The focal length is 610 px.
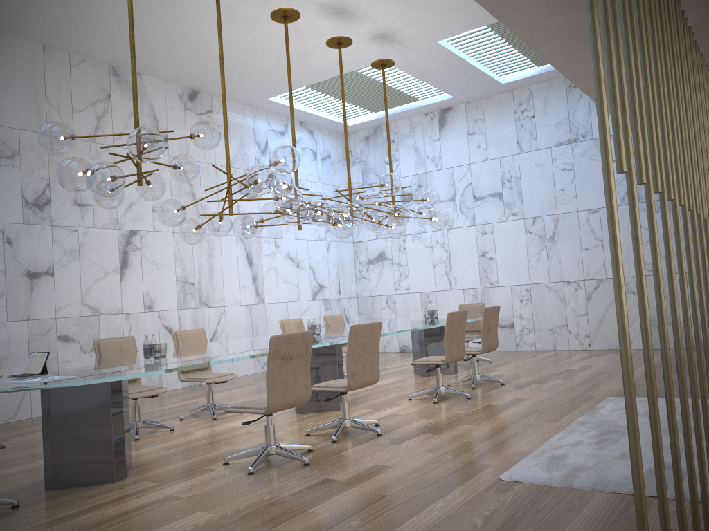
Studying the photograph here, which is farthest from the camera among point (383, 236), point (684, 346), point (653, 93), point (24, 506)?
point (383, 236)

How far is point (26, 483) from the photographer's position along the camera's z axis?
15.3 ft

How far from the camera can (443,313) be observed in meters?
12.6

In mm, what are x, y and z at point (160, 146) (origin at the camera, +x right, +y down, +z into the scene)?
(-1492, -912, 4717)

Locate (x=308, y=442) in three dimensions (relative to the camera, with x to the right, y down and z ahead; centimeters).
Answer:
(-40, 154, 533)

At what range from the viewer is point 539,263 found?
1150 centimetres

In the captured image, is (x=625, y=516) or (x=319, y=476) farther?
(x=319, y=476)

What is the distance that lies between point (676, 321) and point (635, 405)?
0.73 m

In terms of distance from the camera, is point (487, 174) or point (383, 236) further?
point (383, 236)

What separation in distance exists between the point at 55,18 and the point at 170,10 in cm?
144

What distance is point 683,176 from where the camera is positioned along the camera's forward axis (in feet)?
7.59

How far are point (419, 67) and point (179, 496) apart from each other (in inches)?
322

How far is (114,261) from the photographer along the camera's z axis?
354 inches

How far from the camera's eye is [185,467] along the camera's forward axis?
4785 mm

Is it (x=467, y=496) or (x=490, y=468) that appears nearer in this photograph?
(x=467, y=496)

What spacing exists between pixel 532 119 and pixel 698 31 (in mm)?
8587

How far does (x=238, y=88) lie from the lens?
10612mm

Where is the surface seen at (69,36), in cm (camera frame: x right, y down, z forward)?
(-381, -307, 821)

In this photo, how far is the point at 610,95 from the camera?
146cm

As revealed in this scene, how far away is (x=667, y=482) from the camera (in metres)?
3.57

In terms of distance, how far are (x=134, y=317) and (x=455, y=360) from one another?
16.3 ft

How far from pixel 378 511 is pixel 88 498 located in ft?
6.72

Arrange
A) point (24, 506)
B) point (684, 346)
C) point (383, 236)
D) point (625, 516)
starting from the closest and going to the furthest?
point (625, 516) < point (24, 506) < point (684, 346) < point (383, 236)
